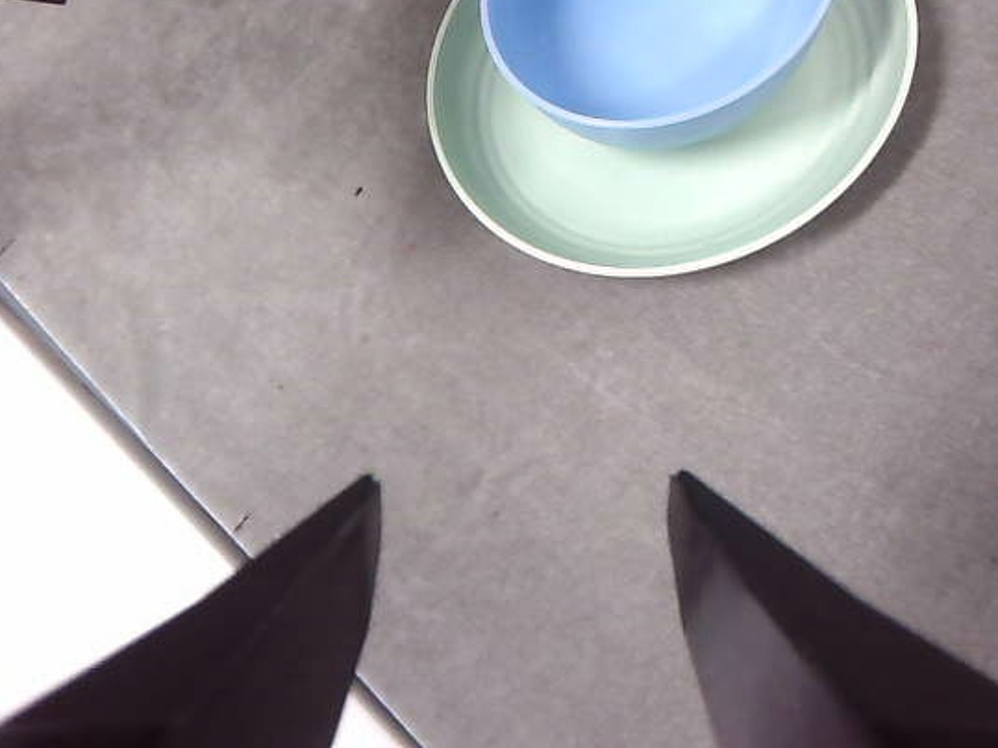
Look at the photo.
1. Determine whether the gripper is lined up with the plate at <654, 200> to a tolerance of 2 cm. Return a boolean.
False
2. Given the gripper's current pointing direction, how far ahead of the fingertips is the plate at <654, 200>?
Approx. 23 cm.
